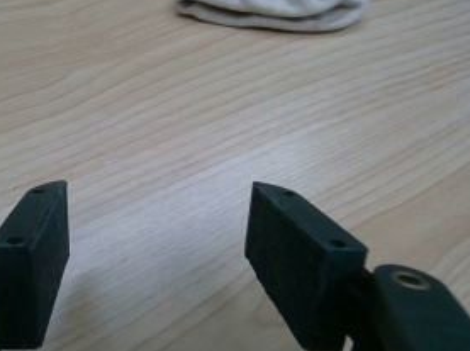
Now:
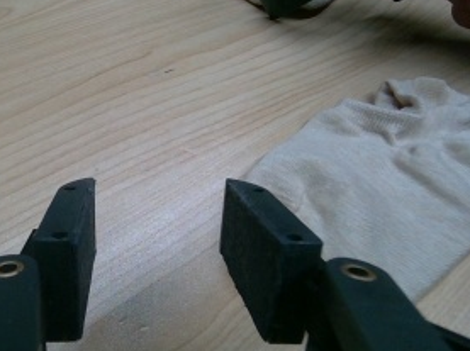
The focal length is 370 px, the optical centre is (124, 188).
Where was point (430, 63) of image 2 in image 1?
out of view
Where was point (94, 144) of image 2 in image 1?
[281, 85]
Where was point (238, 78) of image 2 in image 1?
[427, 29]
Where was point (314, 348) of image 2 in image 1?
on the gripper
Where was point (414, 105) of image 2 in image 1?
out of view
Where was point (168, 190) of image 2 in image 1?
[367, 135]
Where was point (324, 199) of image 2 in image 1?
out of view
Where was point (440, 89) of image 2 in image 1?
out of view
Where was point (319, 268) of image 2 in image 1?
on the gripper
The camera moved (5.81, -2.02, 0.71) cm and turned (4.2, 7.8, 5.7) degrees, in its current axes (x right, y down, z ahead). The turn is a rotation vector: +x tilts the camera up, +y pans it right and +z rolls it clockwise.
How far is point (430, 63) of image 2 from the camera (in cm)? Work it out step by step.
Match in image 1: out of view, so can't triangulate
Estimated depth ≈ 23.2 cm
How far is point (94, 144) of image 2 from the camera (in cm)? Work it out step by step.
Match in image 1: (281, 85)
Lens distortion: small
With the camera's turn undone = (281, 85) rotated by (-4.2, -7.8, -5.7) degrees = (213, 106)
Parallax in x = 213 − 94 = 119 px
Pixels from centre = 213 − 124 = 89 px
Depth = (focal length × move right − pixels from centre × move ahead) / parallax = (370 × 5.81 − 89 × 0.71) / 119 = (2149.7 − 63.19) / 119 = 2086.51 / 119 = 17.5 cm
